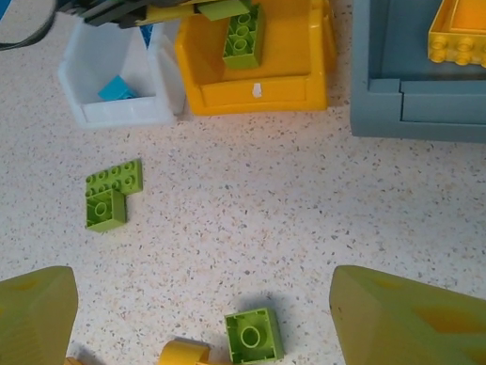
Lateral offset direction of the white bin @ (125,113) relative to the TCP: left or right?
left
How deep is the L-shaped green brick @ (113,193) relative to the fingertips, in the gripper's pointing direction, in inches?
8.9 in
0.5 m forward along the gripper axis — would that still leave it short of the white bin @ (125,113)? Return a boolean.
false
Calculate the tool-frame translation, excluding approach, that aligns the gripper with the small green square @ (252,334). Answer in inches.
1.4 in to the right; 6.0 in down
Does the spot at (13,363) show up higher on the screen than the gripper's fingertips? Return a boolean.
false
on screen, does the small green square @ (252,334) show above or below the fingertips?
below
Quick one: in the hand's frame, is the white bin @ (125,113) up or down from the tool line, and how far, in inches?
2.3 in down
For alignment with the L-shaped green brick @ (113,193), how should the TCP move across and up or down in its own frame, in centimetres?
8.2 cm to the left; 12.1 cm down
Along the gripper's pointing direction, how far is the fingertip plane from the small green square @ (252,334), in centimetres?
10.0 cm
